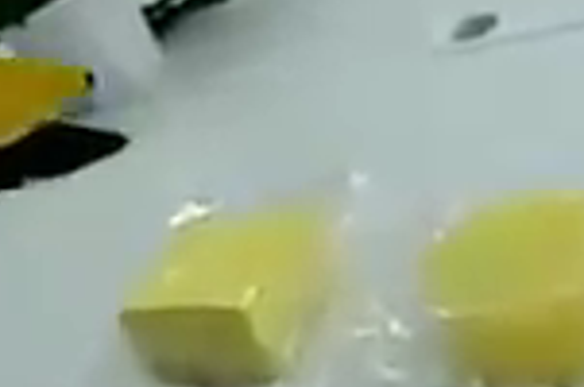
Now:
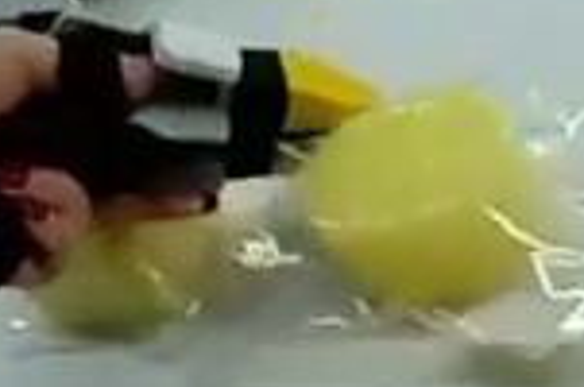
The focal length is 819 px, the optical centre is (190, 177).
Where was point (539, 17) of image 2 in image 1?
out of view
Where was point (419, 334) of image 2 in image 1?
out of view
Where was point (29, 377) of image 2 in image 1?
out of view
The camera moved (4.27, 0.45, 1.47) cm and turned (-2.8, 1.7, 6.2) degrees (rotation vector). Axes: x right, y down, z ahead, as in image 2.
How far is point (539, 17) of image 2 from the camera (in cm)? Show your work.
Match in image 1: out of view, so can't triangulate
Depth by eye ≈ 35.4 cm
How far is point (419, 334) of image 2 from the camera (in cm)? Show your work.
Match in image 1: out of view, so can't triangulate
Depth by eye ≈ 25.7 cm
